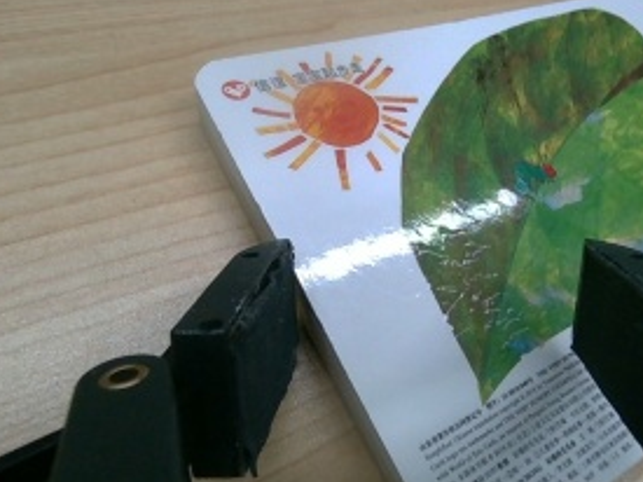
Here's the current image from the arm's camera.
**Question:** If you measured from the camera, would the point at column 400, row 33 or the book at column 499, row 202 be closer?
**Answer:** book at column 499, row 202

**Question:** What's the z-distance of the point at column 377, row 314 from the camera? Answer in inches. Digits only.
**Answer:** 3.7

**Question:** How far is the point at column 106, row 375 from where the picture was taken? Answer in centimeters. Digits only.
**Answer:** 6.7

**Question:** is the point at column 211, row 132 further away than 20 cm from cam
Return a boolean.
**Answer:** false

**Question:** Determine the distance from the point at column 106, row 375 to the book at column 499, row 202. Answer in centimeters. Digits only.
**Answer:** 8.5

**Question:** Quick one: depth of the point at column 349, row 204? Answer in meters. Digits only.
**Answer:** 0.105

